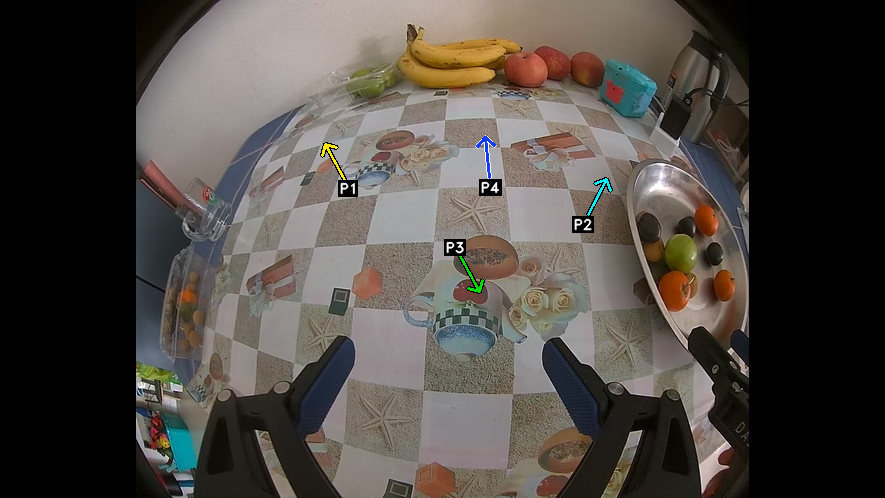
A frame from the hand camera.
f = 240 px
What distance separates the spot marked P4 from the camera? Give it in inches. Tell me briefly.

I'd estimate 9.7 inches.

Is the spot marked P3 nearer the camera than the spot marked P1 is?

Yep

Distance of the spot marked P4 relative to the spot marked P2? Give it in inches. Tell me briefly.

About 5.9 inches.

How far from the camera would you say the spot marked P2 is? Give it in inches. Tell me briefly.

Around 8.0 inches.

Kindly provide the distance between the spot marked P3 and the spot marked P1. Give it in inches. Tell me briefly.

I get 12.7 inches.

